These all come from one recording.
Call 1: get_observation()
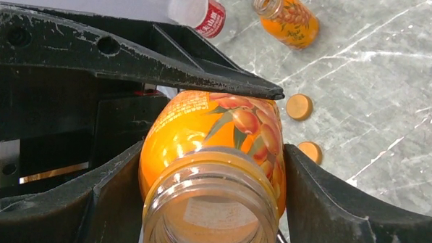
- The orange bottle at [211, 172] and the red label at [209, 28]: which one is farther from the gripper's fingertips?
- The red label
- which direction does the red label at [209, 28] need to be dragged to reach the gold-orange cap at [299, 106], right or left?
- Right
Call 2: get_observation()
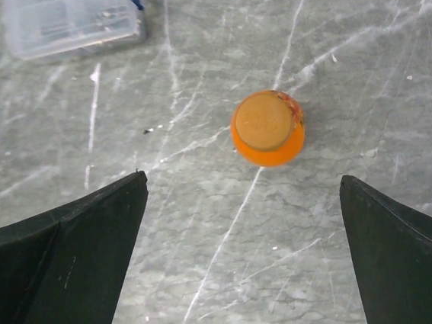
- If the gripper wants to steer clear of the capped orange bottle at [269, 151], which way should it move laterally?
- Left
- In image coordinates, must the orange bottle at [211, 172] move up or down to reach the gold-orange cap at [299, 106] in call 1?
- Up
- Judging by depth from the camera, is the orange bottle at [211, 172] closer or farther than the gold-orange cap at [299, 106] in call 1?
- Closer
